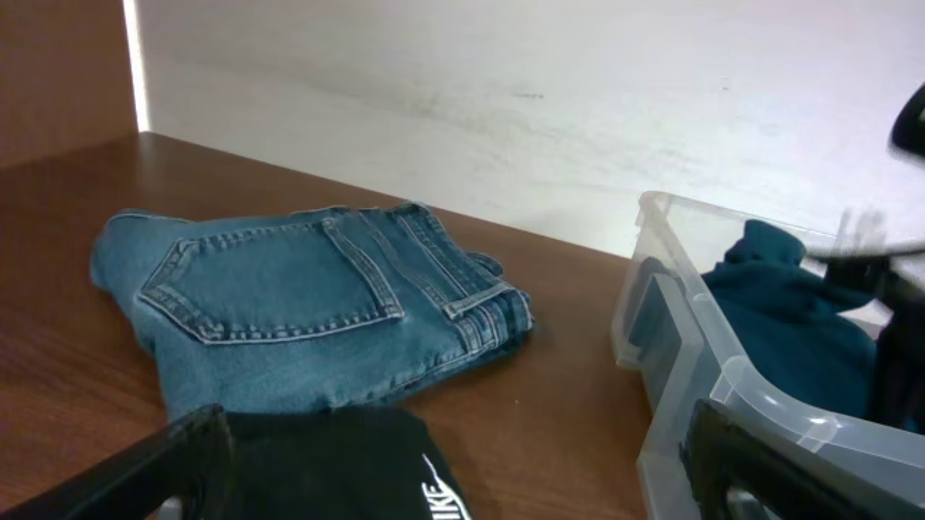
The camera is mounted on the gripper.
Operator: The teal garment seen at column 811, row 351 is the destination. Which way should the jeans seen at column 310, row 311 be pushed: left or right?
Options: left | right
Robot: right
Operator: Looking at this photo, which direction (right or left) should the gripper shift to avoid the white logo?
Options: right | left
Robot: right
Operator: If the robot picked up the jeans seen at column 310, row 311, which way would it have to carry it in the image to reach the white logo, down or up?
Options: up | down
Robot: down
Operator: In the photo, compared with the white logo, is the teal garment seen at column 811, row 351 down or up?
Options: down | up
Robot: up
